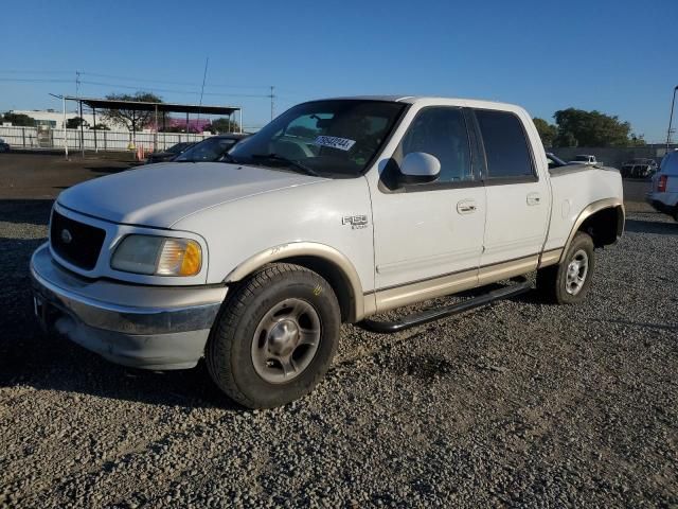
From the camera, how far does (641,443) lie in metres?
3.18

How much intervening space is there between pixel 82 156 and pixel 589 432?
145ft

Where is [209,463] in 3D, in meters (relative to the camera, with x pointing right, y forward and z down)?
(-0.63, 2.79, 1.01)

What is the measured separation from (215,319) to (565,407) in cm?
220

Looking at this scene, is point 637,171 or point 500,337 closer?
point 500,337

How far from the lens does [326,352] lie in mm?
3510

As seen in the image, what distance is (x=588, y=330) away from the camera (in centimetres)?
511

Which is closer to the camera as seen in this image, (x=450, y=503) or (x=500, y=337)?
(x=450, y=503)

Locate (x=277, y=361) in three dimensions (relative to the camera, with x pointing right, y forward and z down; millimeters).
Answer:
(-360, 3363, 619)

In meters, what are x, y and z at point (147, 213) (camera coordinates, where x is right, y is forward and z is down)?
(-0.98, 2.98, -0.21)

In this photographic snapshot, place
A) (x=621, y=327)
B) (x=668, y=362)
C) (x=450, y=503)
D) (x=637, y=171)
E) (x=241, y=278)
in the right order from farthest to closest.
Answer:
1. (x=637, y=171)
2. (x=621, y=327)
3. (x=668, y=362)
4. (x=241, y=278)
5. (x=450, y=503)

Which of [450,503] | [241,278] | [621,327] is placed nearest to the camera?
[450,503]

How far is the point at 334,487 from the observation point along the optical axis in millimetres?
2648

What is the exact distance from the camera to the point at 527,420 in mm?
3391

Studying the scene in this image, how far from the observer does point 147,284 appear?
289 centimetres

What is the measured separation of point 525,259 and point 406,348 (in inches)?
54.3

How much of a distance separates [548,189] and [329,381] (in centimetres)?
264

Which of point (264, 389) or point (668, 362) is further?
point (668, 362)

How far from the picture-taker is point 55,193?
14930mm

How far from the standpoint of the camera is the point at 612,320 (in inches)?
213

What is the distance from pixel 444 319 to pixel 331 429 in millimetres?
2307

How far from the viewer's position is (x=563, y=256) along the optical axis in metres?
5.51

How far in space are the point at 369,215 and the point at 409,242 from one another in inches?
16.1
